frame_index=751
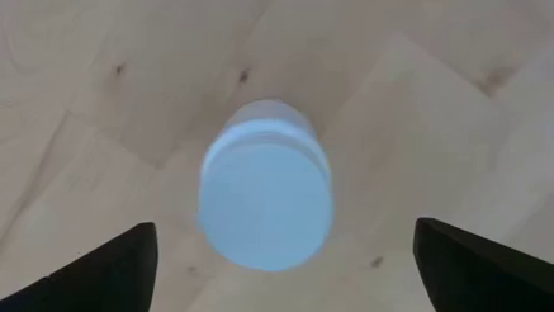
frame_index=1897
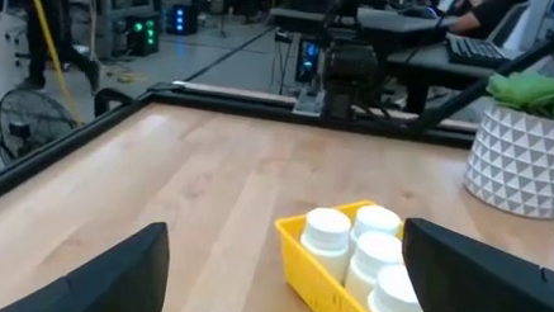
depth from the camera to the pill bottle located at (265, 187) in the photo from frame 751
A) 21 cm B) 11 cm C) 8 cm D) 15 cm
B)
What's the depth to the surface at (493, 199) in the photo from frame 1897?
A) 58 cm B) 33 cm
A)
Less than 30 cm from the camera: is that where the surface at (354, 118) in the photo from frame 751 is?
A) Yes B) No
A)
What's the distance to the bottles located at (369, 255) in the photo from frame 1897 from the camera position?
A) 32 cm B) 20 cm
A)
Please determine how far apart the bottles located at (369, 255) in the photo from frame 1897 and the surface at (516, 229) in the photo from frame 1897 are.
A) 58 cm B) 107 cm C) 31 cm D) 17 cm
C)
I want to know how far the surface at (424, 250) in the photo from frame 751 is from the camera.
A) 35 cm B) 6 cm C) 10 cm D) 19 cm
C)
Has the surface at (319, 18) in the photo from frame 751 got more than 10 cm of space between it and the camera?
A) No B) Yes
B)
